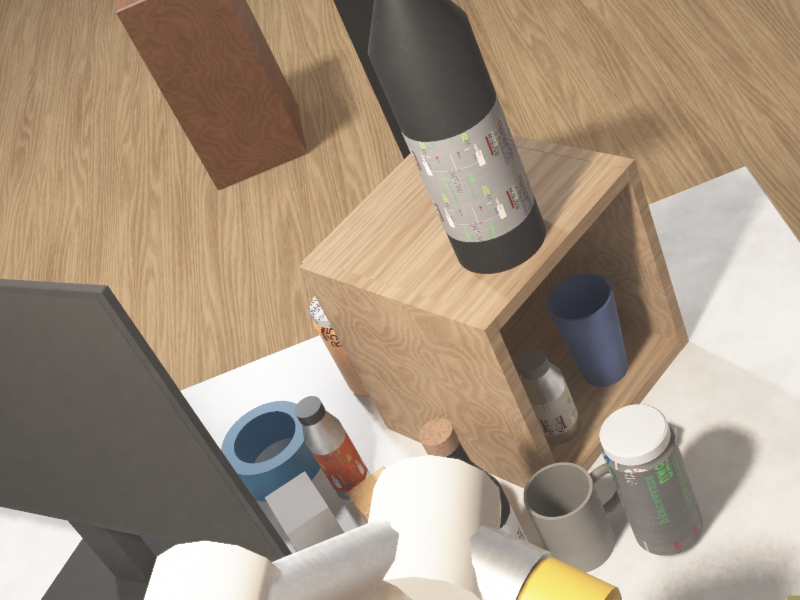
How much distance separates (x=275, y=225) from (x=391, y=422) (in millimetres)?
1806

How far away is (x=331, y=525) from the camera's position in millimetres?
1312

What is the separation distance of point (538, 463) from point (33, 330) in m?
0.495

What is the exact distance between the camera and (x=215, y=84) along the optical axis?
3.180 metres

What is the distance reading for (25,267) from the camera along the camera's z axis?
344.3 cm

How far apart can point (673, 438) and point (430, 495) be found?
0.385m

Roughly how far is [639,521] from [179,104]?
231.1cm

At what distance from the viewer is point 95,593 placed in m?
1.383

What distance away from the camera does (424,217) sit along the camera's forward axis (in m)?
1.252

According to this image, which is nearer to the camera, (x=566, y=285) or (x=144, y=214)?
(x=566, y=285)

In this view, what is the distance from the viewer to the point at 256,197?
10.760ft

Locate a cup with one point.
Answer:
[592, 332]

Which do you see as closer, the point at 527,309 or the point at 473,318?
the point at 473,318

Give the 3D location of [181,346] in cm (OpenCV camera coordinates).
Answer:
(-50.9, 10.8, 292.3)

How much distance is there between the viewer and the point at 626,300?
1351 mm

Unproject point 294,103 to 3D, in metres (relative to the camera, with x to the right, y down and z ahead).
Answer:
(-0.293, -0.546, 3.490)

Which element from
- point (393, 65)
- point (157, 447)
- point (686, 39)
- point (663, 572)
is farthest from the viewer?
point (686, 39)

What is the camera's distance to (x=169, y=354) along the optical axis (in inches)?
114.85
